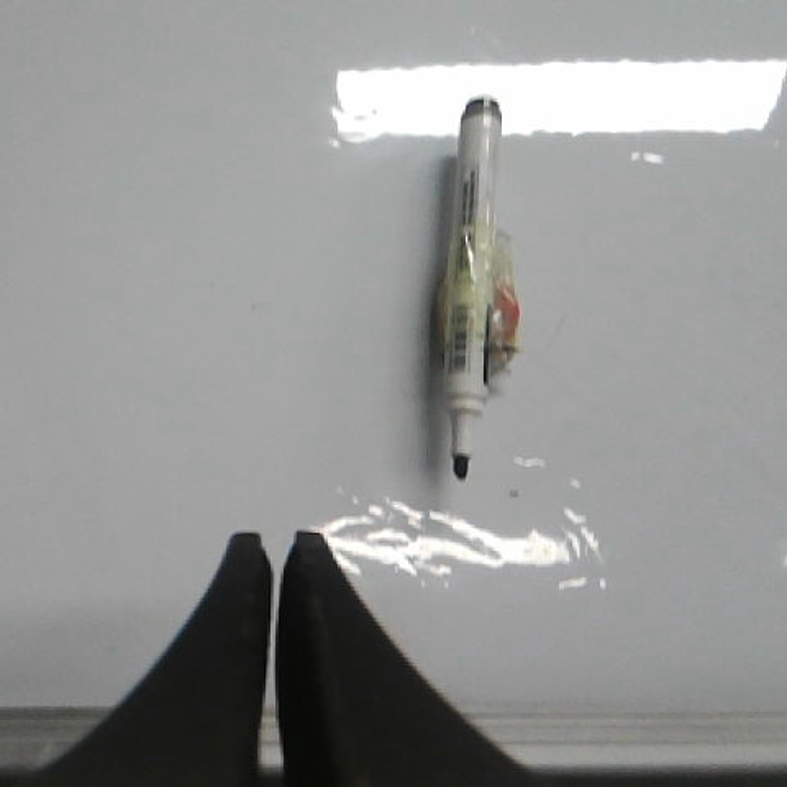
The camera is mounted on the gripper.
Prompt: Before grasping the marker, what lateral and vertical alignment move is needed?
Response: 6.9 cm to the right, then 0.6 cm up.

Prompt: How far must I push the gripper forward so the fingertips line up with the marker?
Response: 17.5 cm.

